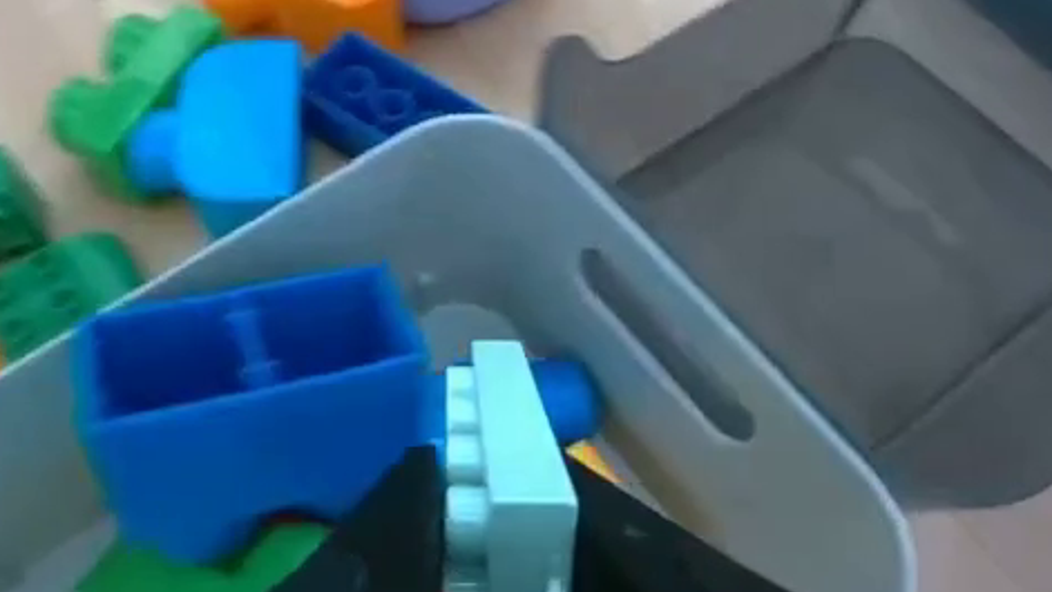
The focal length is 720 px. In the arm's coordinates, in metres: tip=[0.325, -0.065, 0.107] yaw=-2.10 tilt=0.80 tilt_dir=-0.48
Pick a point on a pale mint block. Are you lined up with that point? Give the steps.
Pale mint block: pixel (501, 532)
Where the gripper would land if it went straight down: (490, 474)
Gap right in the picture ≈ 0.001 m
Gap up in the picture ≈ -0.015 m
Picture right, in the arm's axes = (cos(yaw), sin(yaw)) = (cos(-2.10), sin(-2.10)) = (-0.505, -0.863)
Picture up, in the arm's axes = (-sin(yaw), cos(yaw)) = (0.863, -0.505)
Move = gap right * picture right + gap up * picture up = 0.001 * (-0.505, -0.863) + (-0.015) * (0.863, -0.505) = (-0.013, 0.007) m
Target = tip + move = (0.325, -0.065) + (-0.013, 0.007) = (0.312, -0.058) m
Length of the move = sqrt((-0.013)^2 + 0.007^2) = 0.015 m
Lined up (within 0.02 m)? 0.015 < 0.02, so yes
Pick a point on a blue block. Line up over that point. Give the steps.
Blue block: pixel (246, 403)
Where the gripper would land if it went straight down: (490, 474)
Gap right in the picture ≈ -0.043 m
Gap up in the picture ≈ 0.018 m
Picture right, in the arm's axes = (cos(yaw), sin(yaw)) = (cos(-2.10), sin(-2.10)) = (-0.505, -0.863)
Picture up, in the arm's axes = (-sin(yaw), cos(yaw)) = (0.863, -0.505)
Move = gap right * picture right + gap up * picture up = -0.043 * (-0.505, -0.863) + 0.018 * (0.863, -0.505) = (0.037, 0.028) m
Target = tip + move = (0.325, -0.065) + (0.037, 0.028) = (0.362, -0.037) m
Length of the move = sqrt(0.037^2 + 0.028^2) = 0.046 m
Lined up already (within 0.02 m)? 0.046 >= 0.02, so no
